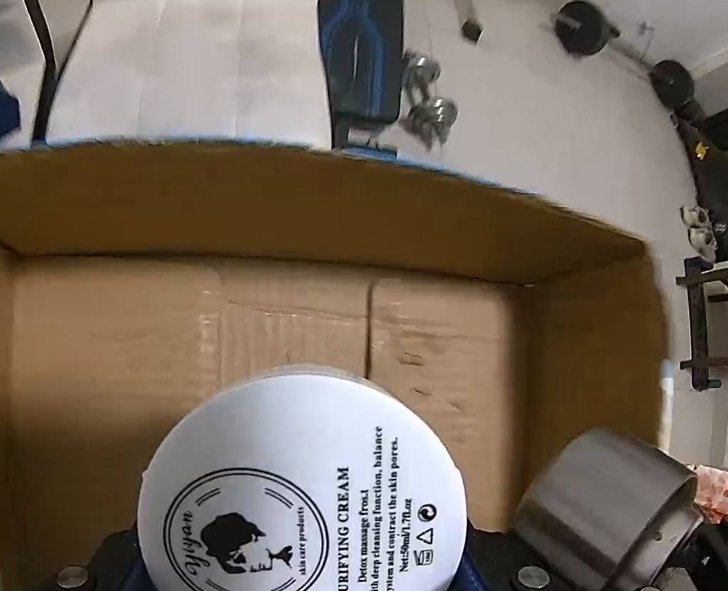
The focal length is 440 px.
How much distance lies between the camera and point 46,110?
0.477 metres

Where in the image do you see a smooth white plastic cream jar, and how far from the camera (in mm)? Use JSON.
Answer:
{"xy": [302, 521], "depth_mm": 73}

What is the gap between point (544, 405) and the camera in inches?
10.23

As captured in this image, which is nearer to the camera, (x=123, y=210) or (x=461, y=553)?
(x=461, y=553)

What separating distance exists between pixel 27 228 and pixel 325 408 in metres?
0.165

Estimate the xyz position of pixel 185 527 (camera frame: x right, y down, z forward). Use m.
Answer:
(-0.033, 0.044, 0.070)

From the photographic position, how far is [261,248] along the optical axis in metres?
0.211

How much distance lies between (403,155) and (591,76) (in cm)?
126.2

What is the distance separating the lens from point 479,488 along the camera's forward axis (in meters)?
0.252

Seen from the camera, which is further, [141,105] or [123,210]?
[141,105]

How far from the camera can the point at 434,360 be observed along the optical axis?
0.252m

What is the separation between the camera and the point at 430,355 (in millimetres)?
252

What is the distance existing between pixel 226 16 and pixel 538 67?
4.461 ft

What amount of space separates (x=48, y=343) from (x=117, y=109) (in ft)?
1.557

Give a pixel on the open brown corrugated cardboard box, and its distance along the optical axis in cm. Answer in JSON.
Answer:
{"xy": [297, 332], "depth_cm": 22.6}

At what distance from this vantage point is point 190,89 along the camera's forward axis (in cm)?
54.8

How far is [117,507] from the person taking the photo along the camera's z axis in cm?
17.6

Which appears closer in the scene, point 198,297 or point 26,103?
point 198,297

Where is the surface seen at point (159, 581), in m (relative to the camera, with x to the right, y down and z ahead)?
(-0.040, 0.057, 0.067)
